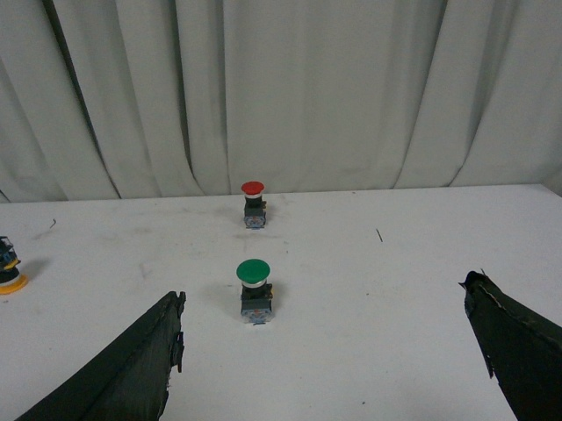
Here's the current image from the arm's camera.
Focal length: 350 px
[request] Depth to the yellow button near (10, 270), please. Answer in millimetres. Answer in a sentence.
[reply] In camera coordinates, the yellow button near (10, 270) has a depth of 485 millimeters.
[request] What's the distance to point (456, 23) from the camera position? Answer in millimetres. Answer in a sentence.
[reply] In this image, the depth of point (456, 23) is roughly 535 millimeters.
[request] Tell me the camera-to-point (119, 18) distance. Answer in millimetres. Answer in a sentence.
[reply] Point (119, 18) sits 509 millimeters from the camera.
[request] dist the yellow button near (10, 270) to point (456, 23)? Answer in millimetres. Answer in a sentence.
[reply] From the yellow button near (10, 270) to point (456, 23) it is 752 millimeters.
